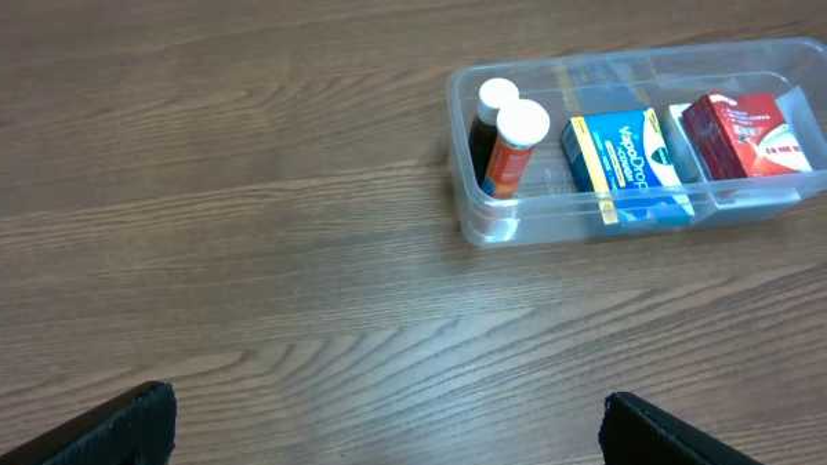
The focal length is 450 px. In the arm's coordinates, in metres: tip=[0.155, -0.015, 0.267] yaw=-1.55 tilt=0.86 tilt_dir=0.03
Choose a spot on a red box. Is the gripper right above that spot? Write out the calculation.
Red box: at (739, 131)
Where the gripper would land: (385, 430)
Error right in the picture: about 0.283 m
Error up in the picture: about 0.226 m
Picture right, in the arm's axes = (cos(yaw), sin(yaw)) = (cos(-1.55), sin(-1.55)) = (0.021, -1.000)
Picture up, in the arm's axes = (-sin(yaw), cos(yaw)) = (1.000, 0.021)
Move = error right * picture right + error up * picture up = 0.283 * (0.021, -1.000) + 0.226 * (1.000, 0.021) = (0.232, -0.278) m
Target = tip + move = (0.155, -0.015) + (0.232, -0.278) = (0.387, -0.293) m
Length of the move = sqrt(0.232^2 + (-0.278)^2) = 0.362 m
Lined up (within 0.02 m)? 0.362 >= 0.02, so no
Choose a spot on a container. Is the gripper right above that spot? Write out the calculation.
Container: at (580, 84)
Where the gripper would land: (385, 430)
Error right in the picture: about 0.166 m
Error up in the picture: about 0.281 m
Picture right, in the arm's axes = (cos(yaw), sin(yaw)) = (cos(-1.55), sin(-1.55)) = (0.021, -1.000)
Picture up, in the arm's axes = (-sin(yaw), cos(yaw)) = (1.000, 0.021)
Move = error right * picture right + error up * picture up = 0.166 * (0.021, -1.000) + 0.281 * (1.000, 0.021) = (0.284, -0.160) m
Target = tip + move = (0.155, -0.015) + (0.284, -0.160) = (0.439, -0.175) m
Length of the move = sqrt(0.284^2 + (-0.160)^2) = 0.326 m
Lined up (within 0.02 m)? 0.326 >= 0.02, so no
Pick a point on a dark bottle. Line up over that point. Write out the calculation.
Dark bottle: at (500, 91)
Where the gripper would land: (385, 430)
Error right in the picture: about 0.082 m
Error up in the picture: about 0.233 m
Picture right, in the arm's axes = (cos(yaw), sin(yaw)) = (cos(-1.55), sin(-1.55)) = (0.021, -1.000)
Picture up, in the arm's axes = (-sin(yaw), cos(yaw)) = (1.000, 0.021)
Move = error right * picture right + error up * picture up = 0.082 * (0.021, -1.000) + 0.233 * (1.000, 0.021) = (0.235, -0.077) m
Target = tip + move = (0.155, -0.015) + (0.235, -0.077) = (0.390, -0.092) m
Length of the move = sqrt(0.235^2 + (-0.077)^2) = 0.247 m
Lined up already (within 0.02 m)? 0.247 >= 0.02, so no
